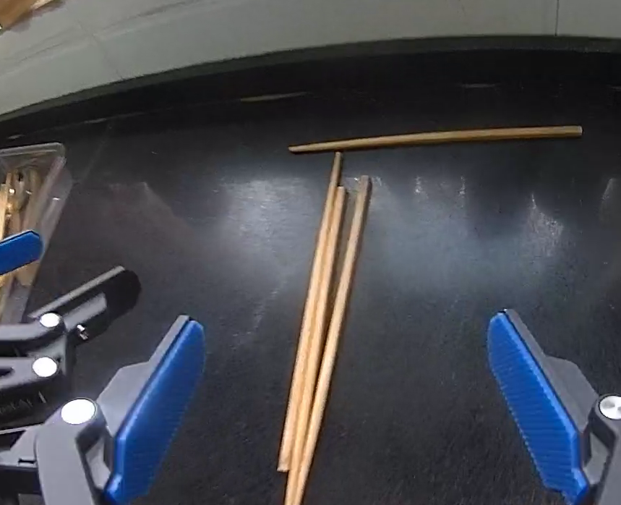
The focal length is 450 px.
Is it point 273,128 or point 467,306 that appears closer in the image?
point 467,306

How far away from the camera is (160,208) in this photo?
0.392 m

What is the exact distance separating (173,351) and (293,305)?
0.208 m

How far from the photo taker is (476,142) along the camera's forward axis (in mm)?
315

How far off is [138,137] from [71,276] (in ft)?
0.547

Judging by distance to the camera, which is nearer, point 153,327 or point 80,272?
point 153,327

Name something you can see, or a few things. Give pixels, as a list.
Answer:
- clear plastic tray [16,202]

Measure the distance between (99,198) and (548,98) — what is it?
1.449ft

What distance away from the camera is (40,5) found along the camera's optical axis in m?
0.347

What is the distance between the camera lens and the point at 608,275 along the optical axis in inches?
9.50

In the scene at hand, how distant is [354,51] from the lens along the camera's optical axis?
13.53 inches

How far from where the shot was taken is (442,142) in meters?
0.325

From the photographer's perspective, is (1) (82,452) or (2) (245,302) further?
(2) (245,302)

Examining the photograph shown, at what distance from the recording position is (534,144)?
0.977 ft

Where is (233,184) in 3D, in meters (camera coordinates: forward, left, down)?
(0.374, 0.066, -0.058)

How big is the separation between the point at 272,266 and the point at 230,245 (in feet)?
0.143

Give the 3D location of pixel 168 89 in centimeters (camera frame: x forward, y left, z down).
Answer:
(42.6, 15.1, -16.7)

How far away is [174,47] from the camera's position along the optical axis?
0.387 meters
